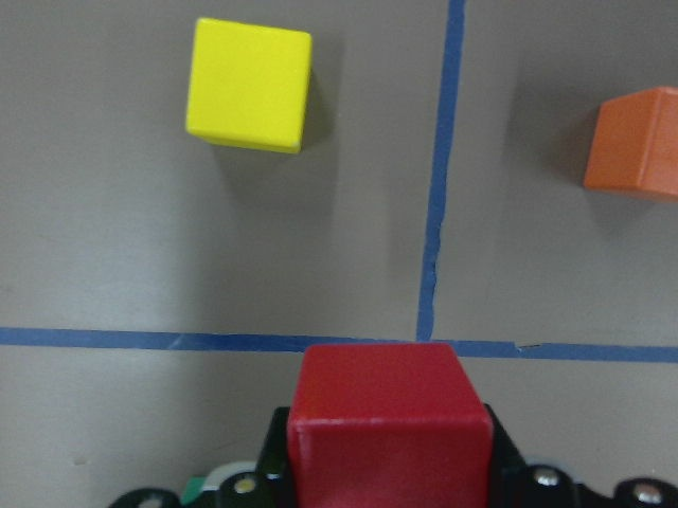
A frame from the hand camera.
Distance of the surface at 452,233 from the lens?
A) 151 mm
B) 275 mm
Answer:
B) 275 mm
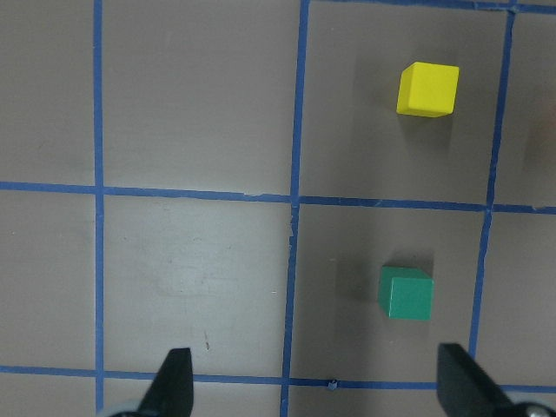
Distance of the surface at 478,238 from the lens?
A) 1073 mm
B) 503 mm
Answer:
B) 503 mm
